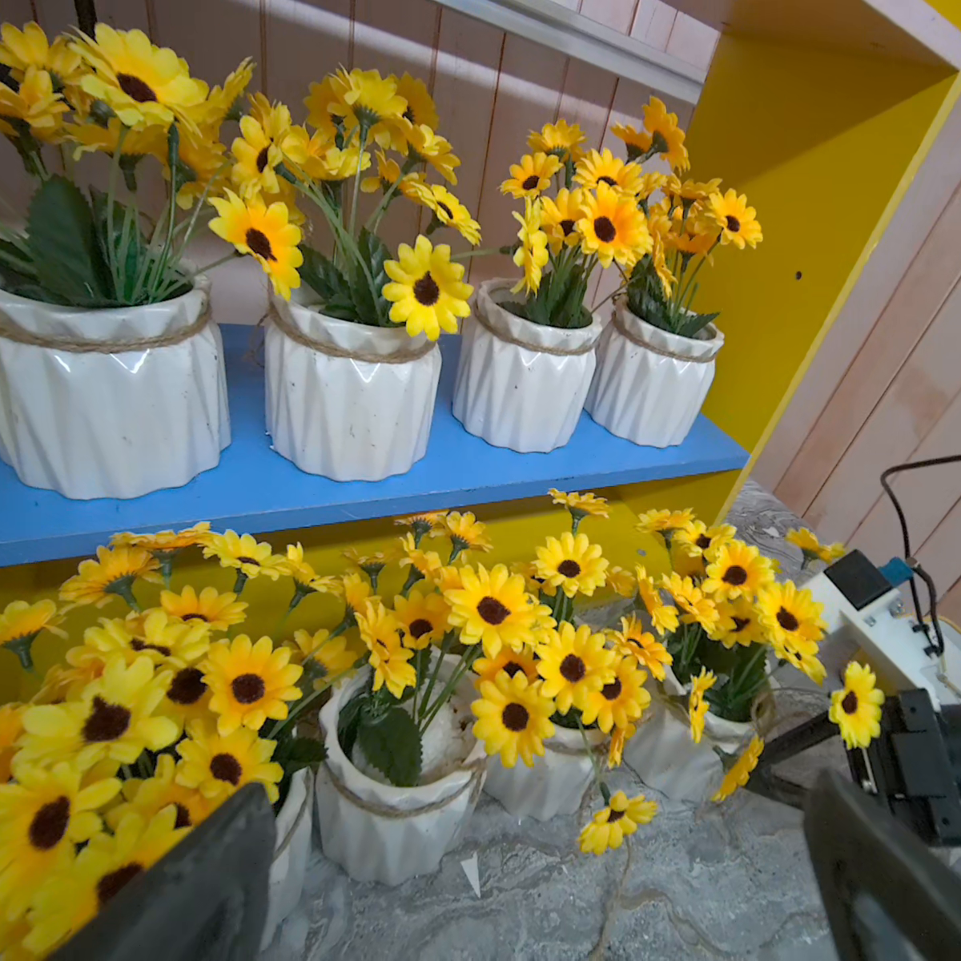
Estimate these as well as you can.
1. what's the forward distance to the sunflower at <854, 712> from the fingertips along the approach axis
Give it in cm. Reply in plain English.
Roughly 13.8 centimetres ahead of the tips.
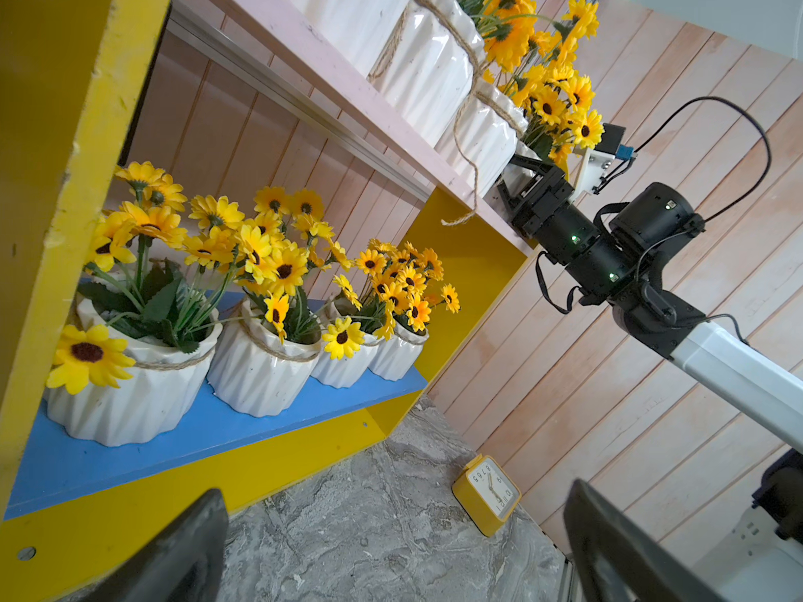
2. what's the forward distance to the blue board at <70, 469> from the fingertips along the approach axis
Give it in cm. Reply in plain English.
Roughly 8.0 centimetres ahead of the tips.
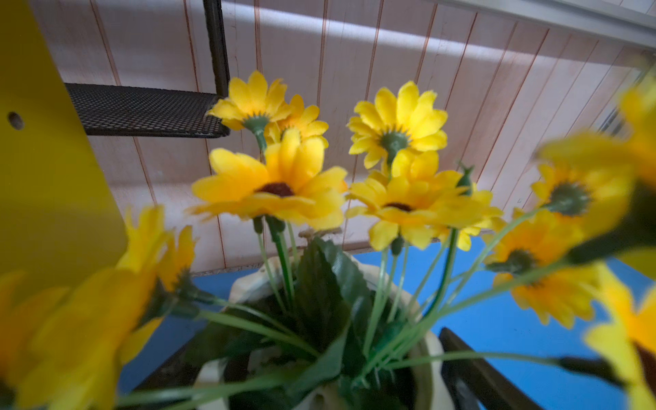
3. what's the forward distance to the bloom at <418, 123> from the fingertips along the approach axis
Give it in cm. Reply in plain English.
Roughly 7.0 centimetres ahead of the tips.
